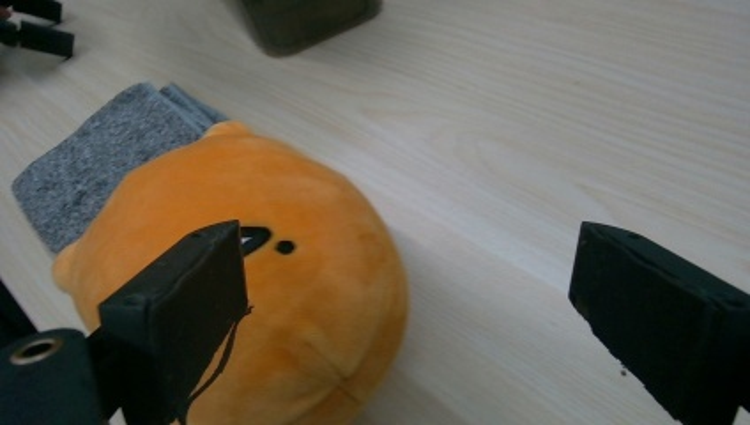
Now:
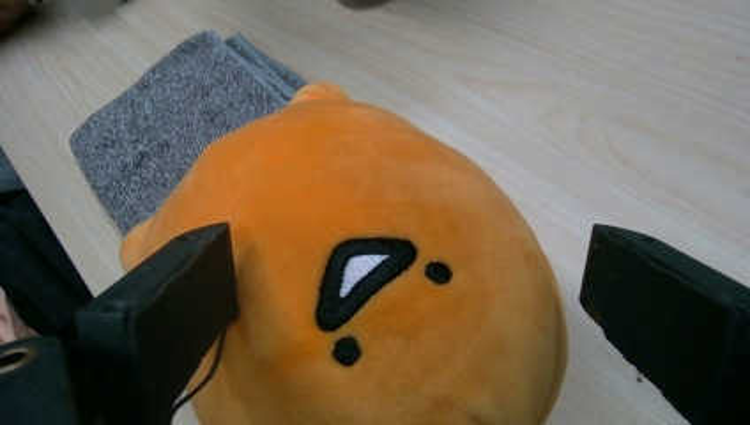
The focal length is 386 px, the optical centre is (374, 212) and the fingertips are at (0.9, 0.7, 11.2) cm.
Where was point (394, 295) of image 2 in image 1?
[249, 262]
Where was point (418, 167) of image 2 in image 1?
[284, 178]
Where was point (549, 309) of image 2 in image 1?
[376, 271]
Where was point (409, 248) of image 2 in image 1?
[265, 232]
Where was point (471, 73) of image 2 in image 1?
[372, 106]
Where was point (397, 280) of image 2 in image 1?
[252, 253]
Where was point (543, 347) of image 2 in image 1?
[367, 296]
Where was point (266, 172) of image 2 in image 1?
[164, 190]
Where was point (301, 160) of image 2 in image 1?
[194, 178]
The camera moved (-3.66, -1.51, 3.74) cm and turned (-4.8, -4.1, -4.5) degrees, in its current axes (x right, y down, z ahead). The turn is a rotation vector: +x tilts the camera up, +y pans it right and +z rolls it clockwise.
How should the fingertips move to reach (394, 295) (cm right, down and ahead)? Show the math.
Match in image 1: (249, 262)
Lens distortion: small
Corrected for the turn = (249, 262) rotated by (4.8, 4.1, 4.5) degrees = (277, 220)
Shift in x = 277 - 394 = -117 px
Pixels from centre = 277 - 374 = -97 px
Depth = (focal length * move right - pixels from centre * move ahead) / shift = (386 * (-3.66) - (-97) * 3.74) / (-117) = (-1412.76 - (-362.78)) / (-117) = -1049.98 / (-117) = 9.0 cm
Right of the camera = (x - centre x) * depth / focal length = (394 - 374) * 9.0 / 386 = 0.5 cm
Down from the camera = (y - centre y) * depth / focal length = (295 - 212) * 9.0 / 386 = 1.9 cm
From the fingertips = (right, down, depth) - fingertips = (0.5, 1.9, 9.0) - (0.9, 0.7, 11.2) = (-0.4, 1.2, -2.2) cm
Between the fingers? maybe
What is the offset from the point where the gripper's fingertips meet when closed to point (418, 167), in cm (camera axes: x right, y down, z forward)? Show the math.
Match in image 1: (284, 178)
Lens distortion: small
Corrected for the turn = (284, 178) rotated by (4.8, 4.1, 4.5) degrees = (316, 140)
Shift in x = 316 - 418 = -102 px
Pixels from centre = 316 - 374 = -58 px
Depth = (focal length * move right - pixels from centre * move ahead) / shift = (386 * (-3.66) - (-58) * 3.74) / (-102) = (-1412.76 - (-216.92)) / (-102) = -1195.84 / (-102) = 11.7 cm
Right of the camera = (x - centre x) * depth / focal length = (418 - 374) * 11.7 / 386 = 1.3 cm
Down from the camera = (y - centre y) * depth / focal length = (167 - 212) * 11.7 / 386 = -1.4 cm
From the fingertips = (right, down, depth) - fingertips = (1.3, -1.4, 11.7) - (0.9, 0.7, 11.2) = (0.4, -2.1, 0.5) cm
Between the fingers? maybe
